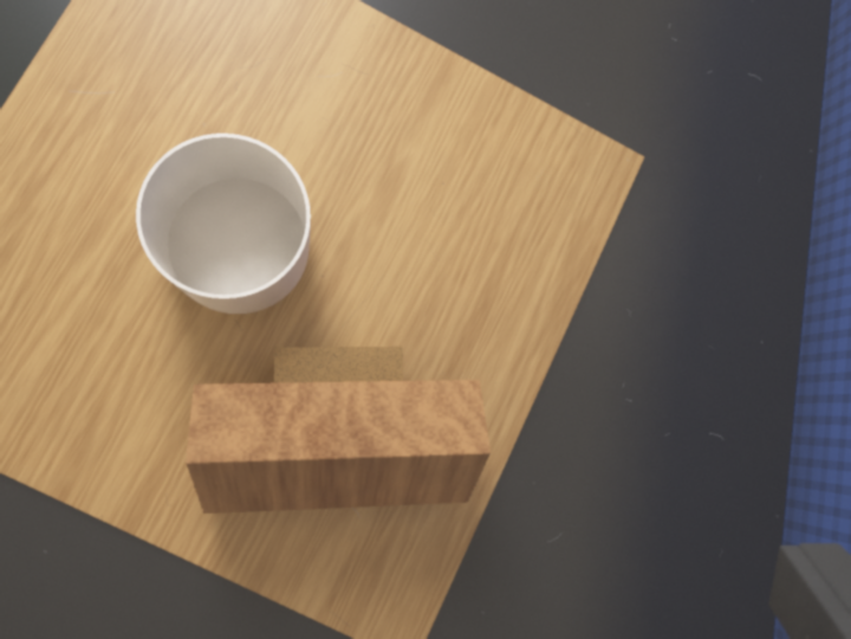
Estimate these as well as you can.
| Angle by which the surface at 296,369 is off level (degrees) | 0° |
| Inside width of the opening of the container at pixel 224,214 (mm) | 95 mm |
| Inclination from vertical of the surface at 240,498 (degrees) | 28° |
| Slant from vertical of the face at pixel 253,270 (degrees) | 90° |
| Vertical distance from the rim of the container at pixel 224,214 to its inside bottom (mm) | 75 mm |
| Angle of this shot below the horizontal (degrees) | 79° |
